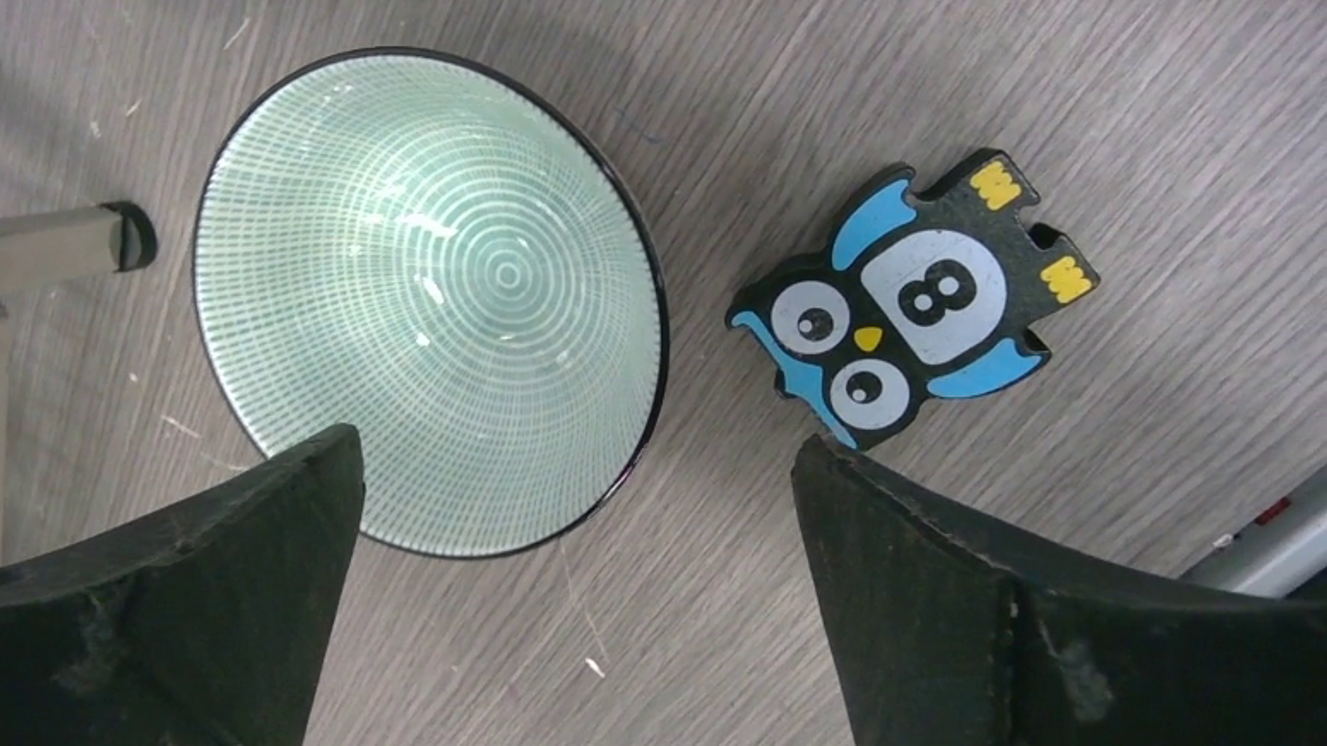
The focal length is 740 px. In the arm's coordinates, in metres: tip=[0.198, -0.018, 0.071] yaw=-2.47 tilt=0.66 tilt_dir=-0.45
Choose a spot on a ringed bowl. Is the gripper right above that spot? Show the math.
Ringed bowl: pixel (432, 300)
Spot straight below the gripper: (603, 419)
Offset right in the picture ≈ -0.057 m
Offset up in the picture ≈ 0.018 m
Picture right, in the arm's axes = (cos(yaw), sin(yaw)) = (cos(-2.47), sin(-2.47)) = (-0.783, -0.622)
Picture up, in the arm's axes = (-sin(yaw), cos(yaw)) = (0.622, -0.783)
Move = offset right × picture right + offset up × picture up = -0.057 × (-0.783, -0.622) + 0.018 × (0.622, -0.783) = (0.056, 0.021) m
Target = tip + move = (0.198, -0.018) + (0.056, 0.021) = (0.254, 0.003) m
Distance to move = √(0.056² + 0.021²) = 0.060 m
Lined up (within 0.02 m)? 0.060 ≥ 0.02, so no
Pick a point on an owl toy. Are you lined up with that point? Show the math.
Owl toy: pixel (911, 308)
Spot straight below the gripper: (603, 419)
Offset right in the picture ≈ 0.063 m
Offset up in the picture ≈ 0.024 m
Picture right, in the arm's axes = (cos(yaw), sin(yaw)) = (cos(-2.47), sin(-2.47)) = (-0.783, -0.622)
Picture up, in the arm's axes = (-sin(yaw), cos(yaw)) = (0.622, -0.783)
Move = offset right × picture right + offset up × picture up = 0.063 × (-0.783, -0.622) + 0.024 × (0.622, -0.783) = (-0.034, -0.058) m
Target = tip + move = (0.198, -0.018) + (-0.034, -0.058) = (0.164, -0.076) m
Distance to move = √((-0.034)² + (-0.058)²) = 0.067 m
Lined up (within 0.02 m)? 0.067 ≥ 0.02, so no
